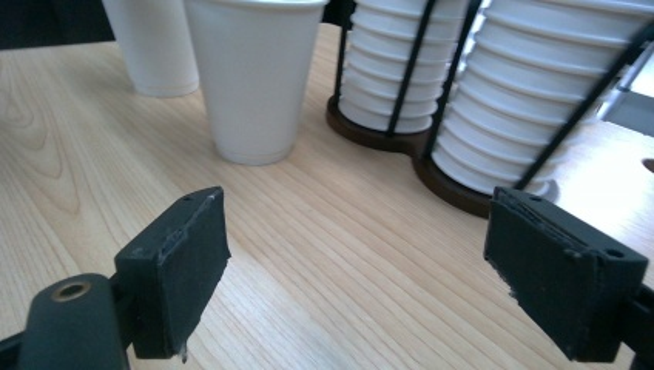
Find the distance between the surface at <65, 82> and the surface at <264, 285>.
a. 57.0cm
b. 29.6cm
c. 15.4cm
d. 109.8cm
b. 29.6cm
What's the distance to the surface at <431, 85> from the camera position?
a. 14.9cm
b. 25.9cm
b. 25.9cm
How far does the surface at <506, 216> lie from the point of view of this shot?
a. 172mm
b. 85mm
b. 85mm
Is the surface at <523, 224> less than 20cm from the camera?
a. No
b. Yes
b. Yes
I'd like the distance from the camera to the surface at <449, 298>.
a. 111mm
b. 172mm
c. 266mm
b. 172mm
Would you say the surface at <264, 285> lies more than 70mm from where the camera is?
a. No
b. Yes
b. Yes
